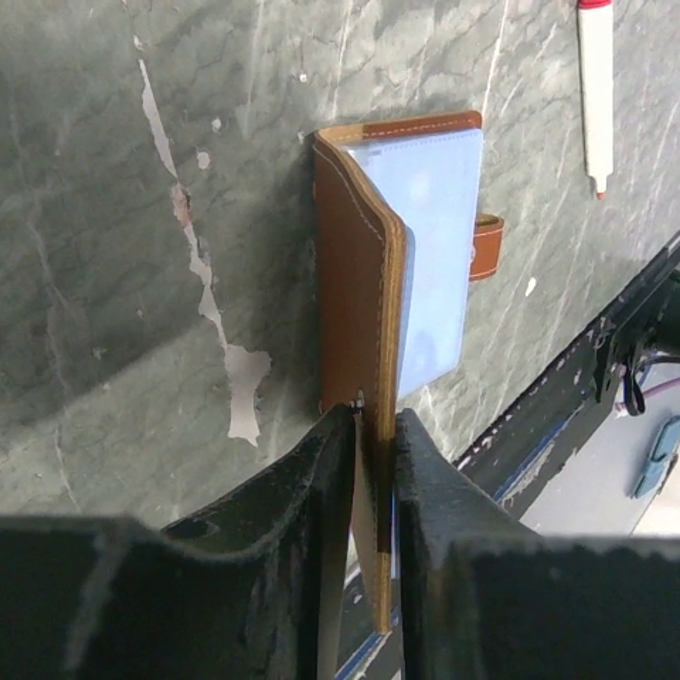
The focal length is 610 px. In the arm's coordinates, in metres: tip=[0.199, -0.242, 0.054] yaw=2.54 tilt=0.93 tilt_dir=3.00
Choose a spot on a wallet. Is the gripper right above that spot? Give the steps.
Wallet: at (386, 353)
Going straight down, the gripper lands at: (243, 346)
Gap right in the picture ≈ -0.009 m (as if seen from straight overhead; perspective puts the point's pixel right of the landing spot)
Gap up in the picture ≈ 0.027 m
Picture right, in the arm's axes = (cos(yaw), sin(yaw)) = (cos(2.54), sin(2.54)) = (-0.824, 0.566)
Picture up, in the arm's axes = (-sin(yaw), cos(yaw)) = (-0.566, -0.824)
Move = gap right * picture right + gap up * picture up = -0.009 * (-0.824, 0.566) + 0.027 * (-0.566, -0.824) = (-0.008, -0.027) m
Target = tip + move = (0.199, -0.242) + (-0.008, -0.027) = (0.191, -0.269) m
Distance to move = sqrt((-0.008)^2 + (-0.027)^2) = 0.028 m
Lined up (within 0.02 m)? 0.028 >= 0.02, so no
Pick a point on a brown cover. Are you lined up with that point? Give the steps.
Brown cover: at (361, 230)
Going straight down, the gripper lands at: (243, 346)
Gap right in the picture ≈ 0.005 m
Gap up in the picture ≈ 0.044 m
Picture right, in the arm's axes = (cos(yaw), sin(yaw)) = (cos(2.54), sin(2.54)) = (-0.824, 0.566)
Picture up, in the arm's axes = (-sin(yaw), cos(yaw)) = (-0.566, -0.824)
Move = gap right * picture right + gap up * picture up = 0.005 * (-0.824, 0.566) + 0.044 * (-0.566, -0.824) = (-0.029, -0.033) m
Target = tip + move = (0.199, -0.242) + (-0.029, -0.033) = (0.170, -0.275) m
Distance to move = sqrt((-0.029)^2 + (-0.033)^2) = 0.044 m
Lined up (within 0.02 m)? 0.044 >= 0.02, so no
